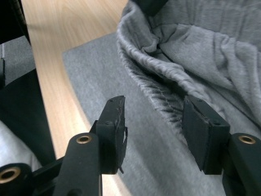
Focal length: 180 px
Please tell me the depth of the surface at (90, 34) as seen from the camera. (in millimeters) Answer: 256 mm
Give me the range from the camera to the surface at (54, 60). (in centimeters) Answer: 24.2 cm
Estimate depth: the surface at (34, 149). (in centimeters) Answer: 23.3 cm
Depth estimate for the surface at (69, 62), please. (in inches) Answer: 9.1 in
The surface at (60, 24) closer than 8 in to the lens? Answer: no
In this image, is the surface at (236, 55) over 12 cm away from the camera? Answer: yes
